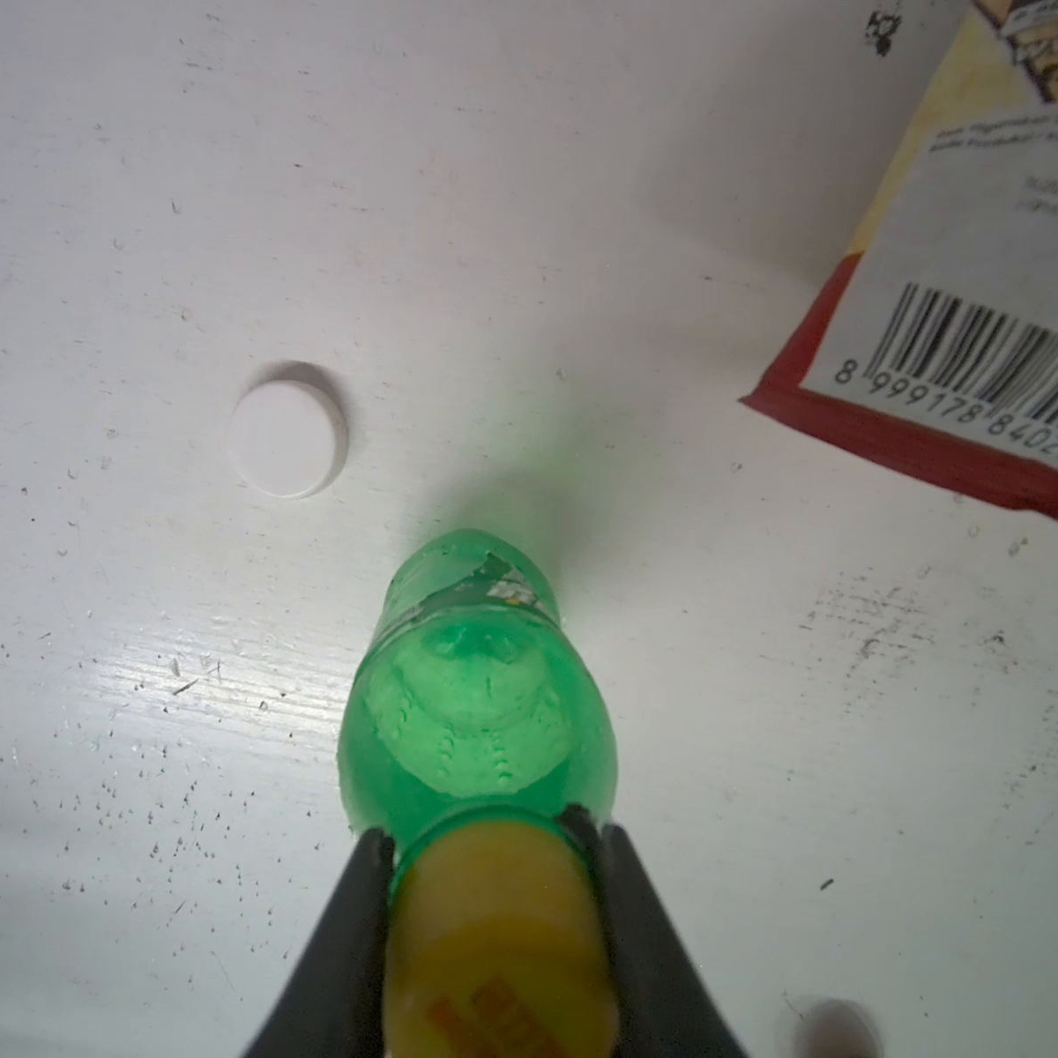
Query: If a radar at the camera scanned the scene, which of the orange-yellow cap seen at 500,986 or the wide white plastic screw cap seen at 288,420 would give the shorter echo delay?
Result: the orange-yellow cap
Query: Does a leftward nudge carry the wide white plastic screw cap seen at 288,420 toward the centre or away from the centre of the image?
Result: away from the centre
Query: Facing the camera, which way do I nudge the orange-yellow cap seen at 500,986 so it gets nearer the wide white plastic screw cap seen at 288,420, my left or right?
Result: right
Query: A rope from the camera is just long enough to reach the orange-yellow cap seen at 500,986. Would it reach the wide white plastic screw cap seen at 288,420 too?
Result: no
